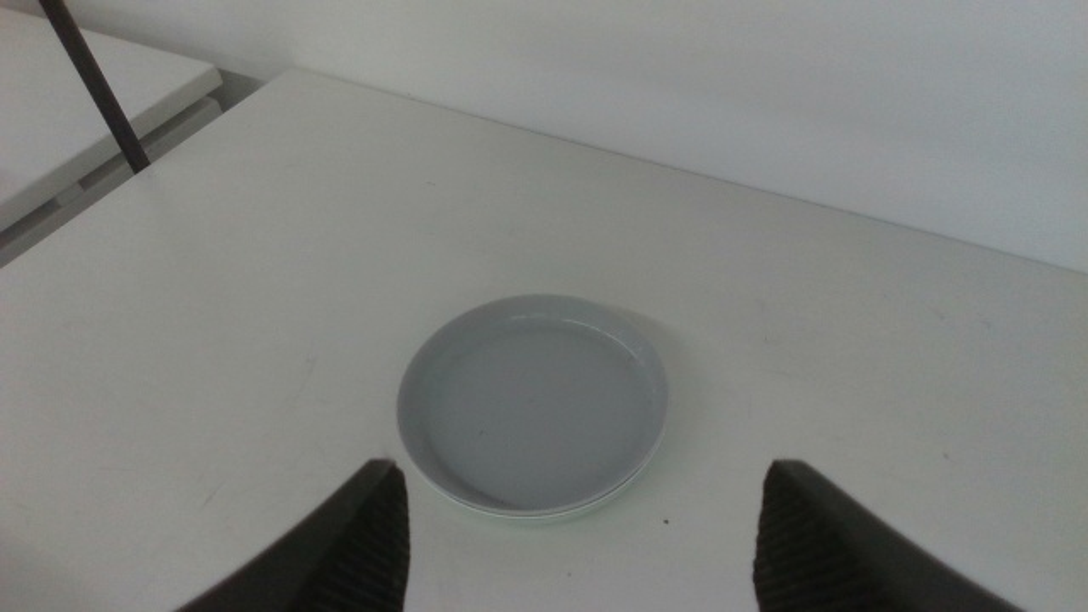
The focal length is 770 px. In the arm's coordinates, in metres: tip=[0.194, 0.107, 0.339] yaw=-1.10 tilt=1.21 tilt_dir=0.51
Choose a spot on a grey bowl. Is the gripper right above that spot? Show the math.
Grey bowl: pixel (534, 388)
Going straight down, the gripper lands: below the picture
Gap right in the picture ≈ -0.046 m
Gap up in the picture ≈ 0.308 m
Picture right, in the arm's axes = (cos(yaw), sin(yaw)) = (cos(-1.10), sin(-1.10)) = (0.454, -0.891)
Picture up, in the arm's axes = (-sin(yaw), cos(yaw)) = (0.891, 0.454)
Move = gap right · picture right + gap up · picture up = -0.046 · (0.454, -0.891) + 0.308 · (0.891, 0.454) = (0.254, 0.181) m
Goal = tip + move = (0.194, 0.107) + (0.254, 0.181) = (0.448, 0.288) m
Length of the move = √(0.254² + 0.181²) = 0.312 m
Lined up (within 0.02 m)? 0.312 ≥ 0.02, so no
